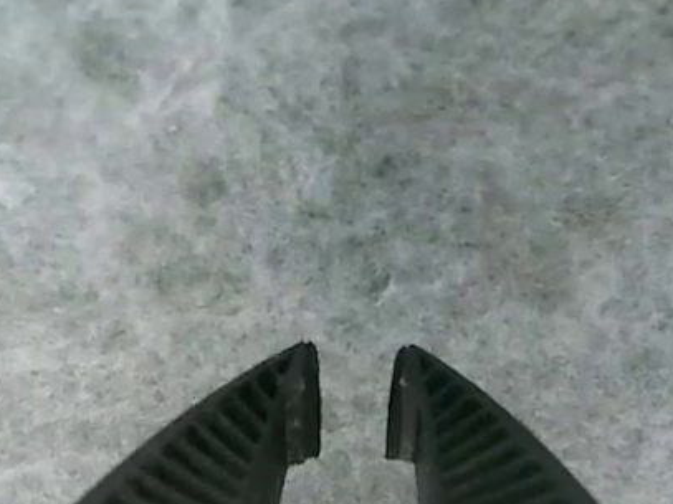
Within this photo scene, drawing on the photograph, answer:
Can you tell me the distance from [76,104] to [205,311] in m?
0.042

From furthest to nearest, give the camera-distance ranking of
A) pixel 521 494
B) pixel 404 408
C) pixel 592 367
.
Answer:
pixel 592 367 > pixel 404 408 > pixel 521 494

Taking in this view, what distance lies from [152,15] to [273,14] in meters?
0.020

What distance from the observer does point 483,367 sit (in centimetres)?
14.1

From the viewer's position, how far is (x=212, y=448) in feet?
0.338

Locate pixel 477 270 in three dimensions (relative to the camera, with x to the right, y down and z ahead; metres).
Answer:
(0.026, 0.003, 0.135)

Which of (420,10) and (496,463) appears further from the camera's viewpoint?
(420,10)

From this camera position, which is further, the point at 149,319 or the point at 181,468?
the point at 149,319

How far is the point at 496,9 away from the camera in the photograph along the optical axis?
12.2cm

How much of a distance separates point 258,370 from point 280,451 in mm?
13

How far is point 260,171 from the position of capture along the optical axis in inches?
5.17

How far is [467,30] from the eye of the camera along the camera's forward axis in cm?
12.3

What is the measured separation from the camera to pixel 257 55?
125mm

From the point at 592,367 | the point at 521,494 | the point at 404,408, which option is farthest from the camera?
the point at 592,367

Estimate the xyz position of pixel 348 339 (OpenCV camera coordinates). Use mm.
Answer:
(2, 16, 140)

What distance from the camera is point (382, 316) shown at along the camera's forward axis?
0.138m

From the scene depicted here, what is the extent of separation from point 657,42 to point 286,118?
63 millimetres

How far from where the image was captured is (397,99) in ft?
0.416

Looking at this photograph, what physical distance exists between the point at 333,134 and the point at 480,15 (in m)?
0.031

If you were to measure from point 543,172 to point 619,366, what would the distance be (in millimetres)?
41

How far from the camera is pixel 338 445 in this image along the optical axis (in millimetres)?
147

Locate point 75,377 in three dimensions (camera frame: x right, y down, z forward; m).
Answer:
(-0.049, 0.024, 0.145)
